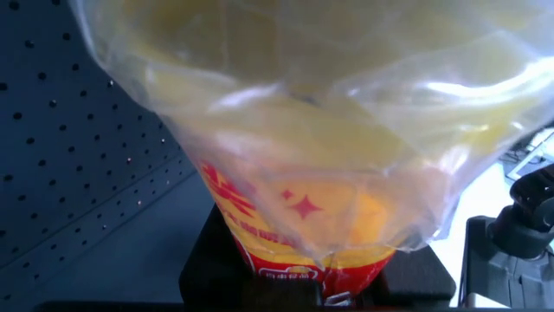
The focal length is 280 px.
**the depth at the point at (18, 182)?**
approximately 31 centimeters

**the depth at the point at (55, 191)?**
approximately 35 centimeters

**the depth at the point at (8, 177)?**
approximately 30 centimeters

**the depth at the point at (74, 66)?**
approximately 31 centimeters

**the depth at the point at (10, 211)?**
approximately 32 centimeters

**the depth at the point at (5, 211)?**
approximately 32 centimeters

